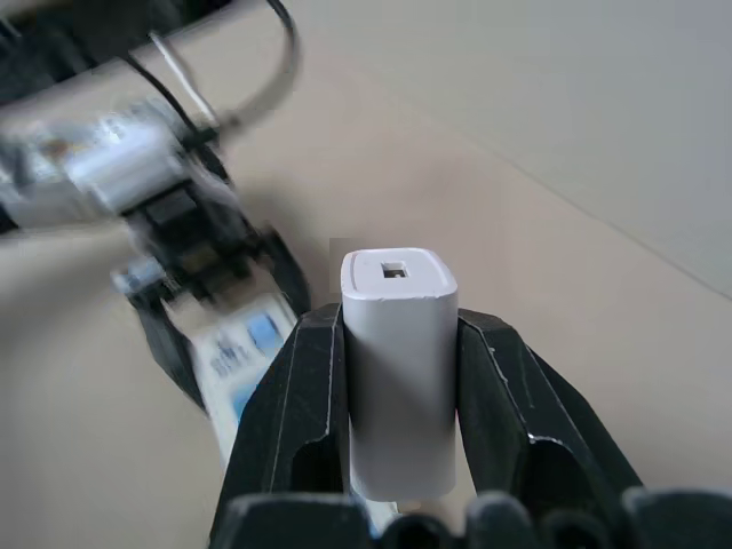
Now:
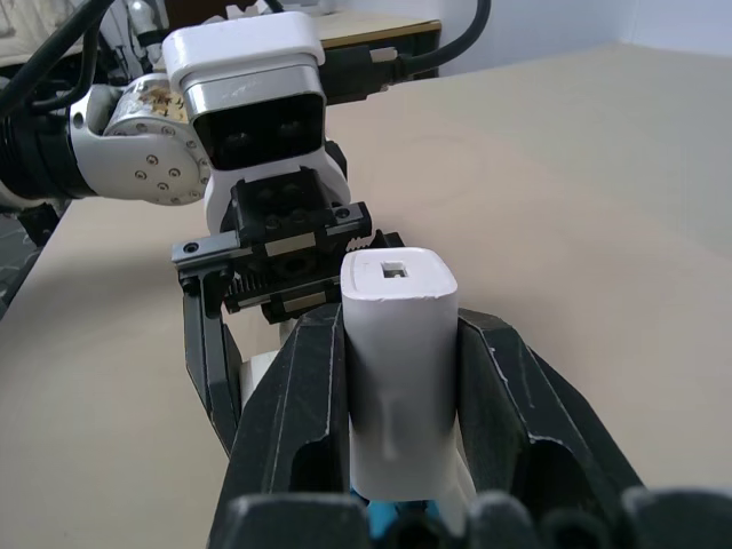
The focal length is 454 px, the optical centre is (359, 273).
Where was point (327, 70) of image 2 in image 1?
[192, 142]
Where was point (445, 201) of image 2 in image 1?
[324, 150]
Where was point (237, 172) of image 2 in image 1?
[148, 221]
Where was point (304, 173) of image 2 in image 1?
[197, 209]
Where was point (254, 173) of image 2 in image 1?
[161, 218]
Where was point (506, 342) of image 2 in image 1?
on the gripper
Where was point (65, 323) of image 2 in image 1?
[44, 326]
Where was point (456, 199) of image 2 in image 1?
[333, 146]
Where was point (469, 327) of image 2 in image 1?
on the gripper
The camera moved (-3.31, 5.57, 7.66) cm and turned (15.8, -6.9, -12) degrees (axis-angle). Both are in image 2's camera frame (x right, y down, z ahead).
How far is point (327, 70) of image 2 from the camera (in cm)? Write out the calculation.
Match in image 1: (192, 142)
Lens distortion: small
With the camera's turn undone = (192, 142) rotated by (-15.8, 6.9, 12) degrees = (273, 248)
Parallax in y = 248 − 70 = 178 px
Pixels from centre = 248 − 273 = -25 px
Depth = (focal length × move down − pixels from centre × move ahead) ÷ parallax = (454 × 5.57 − (-25) × 7.66) ÷ 178 = (2528.78 − (-191.5)) ÷ 178 = 2720.28 ÷ 178 = 15.3 cm
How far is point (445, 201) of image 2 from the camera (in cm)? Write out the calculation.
Match in image 1: (324, 150)
Lens distortion: small
With the camera's turn undone = (324, 150) rotated by (-15.8, 6.9, 12) degrees = (392, 279)
Parallax in y = 279 − 201 = 78 px
Pixels from centre = 279 − 273 = 6 px
Depth = (focal length × move down − pixels from centre × move ahead) ÷ parallax = (454 × 5.57 − 6 × 7.66) ÷ 78 = (2528.78 − 45.96) ÷ 78 = 2482.82 ÷ 78 = 31.8 cm
